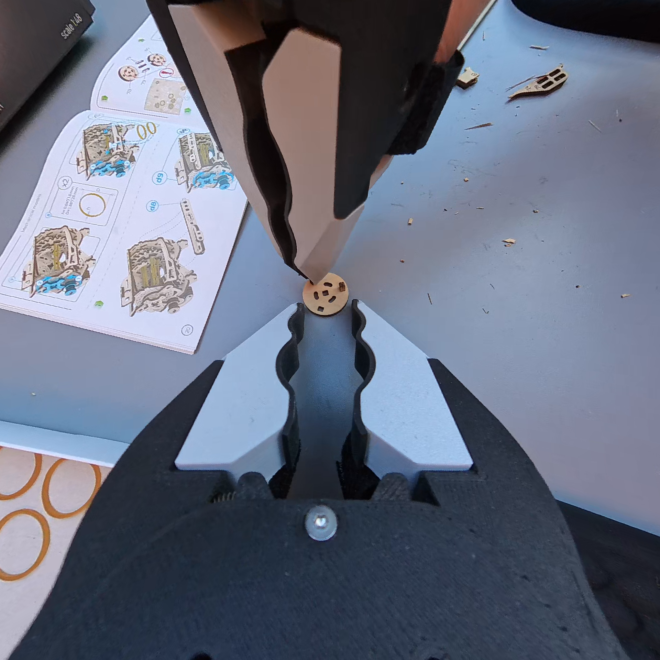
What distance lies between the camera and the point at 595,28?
0.676ft

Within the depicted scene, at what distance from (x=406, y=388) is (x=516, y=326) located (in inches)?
4.12

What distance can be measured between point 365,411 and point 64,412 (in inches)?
6.53

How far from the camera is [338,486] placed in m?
0.132

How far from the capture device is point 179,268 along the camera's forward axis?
0.166 metres

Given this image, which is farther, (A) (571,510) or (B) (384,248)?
(B) (384,248)

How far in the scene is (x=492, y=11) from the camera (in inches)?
8.64

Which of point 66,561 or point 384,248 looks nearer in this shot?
point 66,561

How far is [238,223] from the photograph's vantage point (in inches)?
6.77

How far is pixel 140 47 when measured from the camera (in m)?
0.217

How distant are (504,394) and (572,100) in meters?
0.213

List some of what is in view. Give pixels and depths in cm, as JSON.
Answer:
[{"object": "instruction booklet", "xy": [107, 221], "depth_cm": 17.6}, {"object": "grey table", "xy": [518, 221], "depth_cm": 16.8}, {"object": "small round wooden disc", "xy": [325, 294], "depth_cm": 15.9}]

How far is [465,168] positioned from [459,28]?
127mm

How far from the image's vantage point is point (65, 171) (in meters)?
0.184

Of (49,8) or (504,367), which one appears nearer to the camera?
(504,367)

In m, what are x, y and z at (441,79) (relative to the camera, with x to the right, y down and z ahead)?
(0.029, -0.065, 0.072)

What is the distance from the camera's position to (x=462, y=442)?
2.67 inches

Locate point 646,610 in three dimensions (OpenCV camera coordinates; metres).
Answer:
(0.114, 0.101, 0.099)
